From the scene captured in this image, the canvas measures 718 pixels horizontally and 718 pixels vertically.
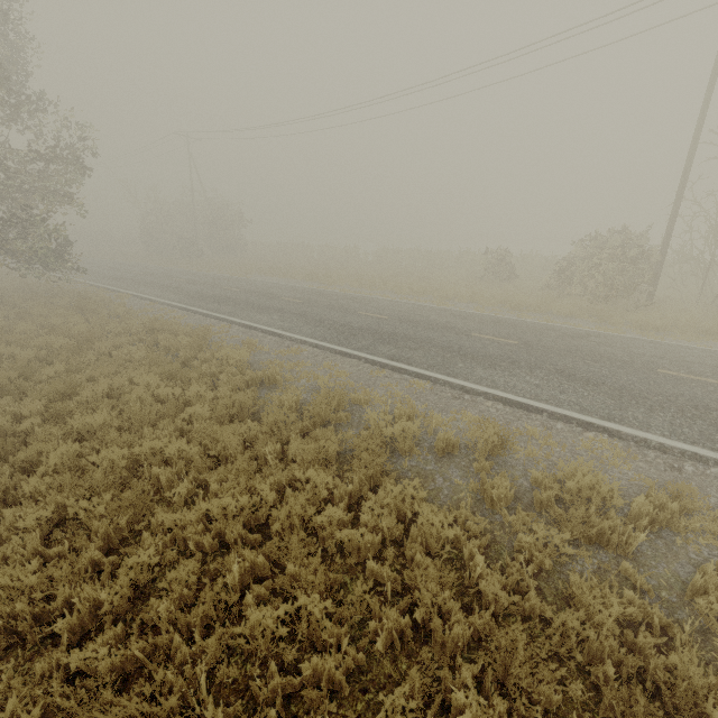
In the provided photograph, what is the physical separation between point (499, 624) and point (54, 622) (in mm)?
4879

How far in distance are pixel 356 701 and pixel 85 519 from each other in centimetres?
416

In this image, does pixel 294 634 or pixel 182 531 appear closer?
pixel 294 634

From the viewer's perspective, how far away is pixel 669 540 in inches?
185

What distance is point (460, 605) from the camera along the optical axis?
3.81m

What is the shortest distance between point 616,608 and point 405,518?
2.50 metres

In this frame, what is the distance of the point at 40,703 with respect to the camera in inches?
114

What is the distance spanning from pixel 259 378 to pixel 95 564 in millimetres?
5276

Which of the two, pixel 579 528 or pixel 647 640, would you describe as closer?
pixel 647 640

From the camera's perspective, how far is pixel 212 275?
26047mm

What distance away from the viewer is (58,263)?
59.3 ft

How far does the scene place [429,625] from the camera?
3.75m

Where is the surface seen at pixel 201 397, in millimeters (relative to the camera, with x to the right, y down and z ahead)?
(-3783, 929, 8617)

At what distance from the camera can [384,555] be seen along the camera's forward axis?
470 cm

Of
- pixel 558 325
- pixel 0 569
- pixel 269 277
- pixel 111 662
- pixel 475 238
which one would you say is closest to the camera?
pixel 111 662

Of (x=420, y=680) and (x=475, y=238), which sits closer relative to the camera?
(x=420, y=680)

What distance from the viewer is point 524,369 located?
9.41 metres

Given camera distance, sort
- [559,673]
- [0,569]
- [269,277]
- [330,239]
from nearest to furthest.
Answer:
[559,673], [0,569], [269,277], [330,239]

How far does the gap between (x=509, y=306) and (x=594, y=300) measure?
4.19 meters

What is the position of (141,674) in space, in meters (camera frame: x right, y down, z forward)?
(-2.11, 3.06, 3.48)
